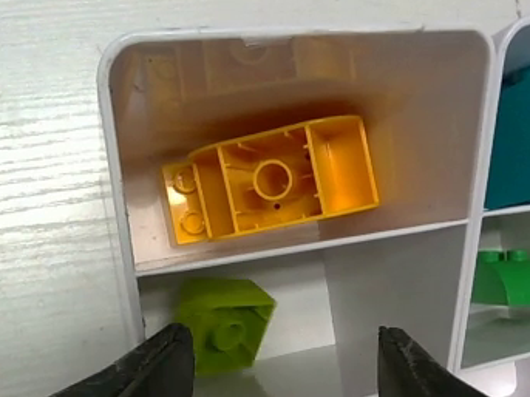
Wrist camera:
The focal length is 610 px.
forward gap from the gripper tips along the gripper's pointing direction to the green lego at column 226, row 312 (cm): 5.1
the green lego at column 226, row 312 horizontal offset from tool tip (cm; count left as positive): 2.5
